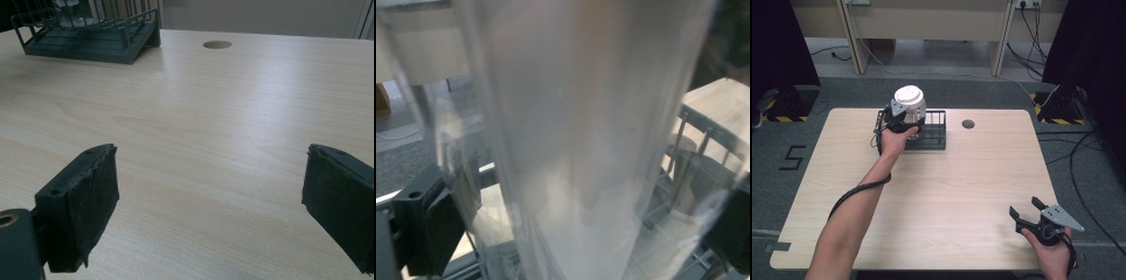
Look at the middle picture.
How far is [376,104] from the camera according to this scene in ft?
5.067

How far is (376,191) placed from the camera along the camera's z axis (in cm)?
109.6

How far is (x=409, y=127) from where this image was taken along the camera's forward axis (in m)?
1.479

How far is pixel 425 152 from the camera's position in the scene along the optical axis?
51.48 inches

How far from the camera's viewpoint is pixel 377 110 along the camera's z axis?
1.562m

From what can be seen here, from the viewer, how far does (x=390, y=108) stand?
64.75 inches

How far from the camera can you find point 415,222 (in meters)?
0.063
